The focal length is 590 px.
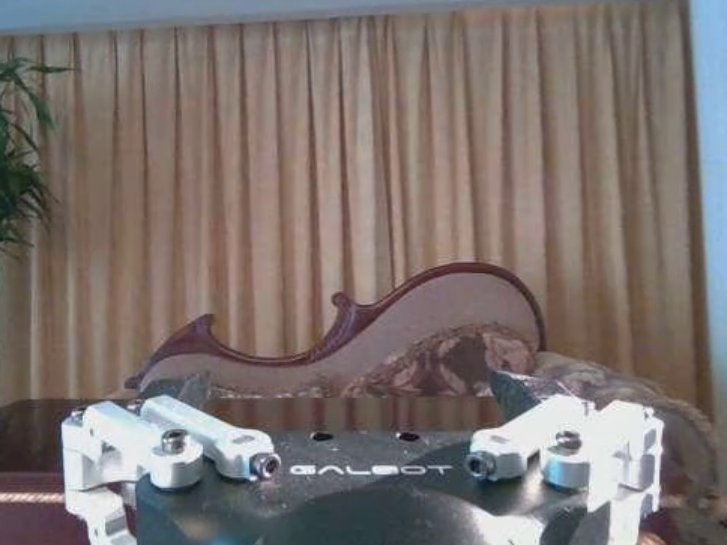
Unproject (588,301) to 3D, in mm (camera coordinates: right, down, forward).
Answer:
(1108, 138, 2996)

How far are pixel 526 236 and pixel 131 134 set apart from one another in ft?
6.859

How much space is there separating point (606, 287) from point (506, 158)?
802 mm

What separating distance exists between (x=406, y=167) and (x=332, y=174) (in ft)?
1.230

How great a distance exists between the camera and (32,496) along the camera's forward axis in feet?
2.716

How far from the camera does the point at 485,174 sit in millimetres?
2989

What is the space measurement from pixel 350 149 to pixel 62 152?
1.520m

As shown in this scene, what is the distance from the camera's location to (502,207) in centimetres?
301.2

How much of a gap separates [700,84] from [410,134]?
125.9 centimetres

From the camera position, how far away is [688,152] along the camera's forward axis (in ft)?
9.662

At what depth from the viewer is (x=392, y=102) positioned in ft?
9.751

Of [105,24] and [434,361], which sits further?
[105,24]

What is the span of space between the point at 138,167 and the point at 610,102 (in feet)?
7.901

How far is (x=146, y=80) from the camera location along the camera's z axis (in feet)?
9.711

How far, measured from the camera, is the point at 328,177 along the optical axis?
2.934 m

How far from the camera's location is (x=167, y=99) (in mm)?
2962

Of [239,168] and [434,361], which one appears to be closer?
[434,361]

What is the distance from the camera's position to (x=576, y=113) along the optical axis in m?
2.979

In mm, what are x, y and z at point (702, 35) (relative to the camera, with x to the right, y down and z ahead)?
(1411, -994, 2492)

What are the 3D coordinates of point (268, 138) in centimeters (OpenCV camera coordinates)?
(-48.8, -68.6, 295.4)
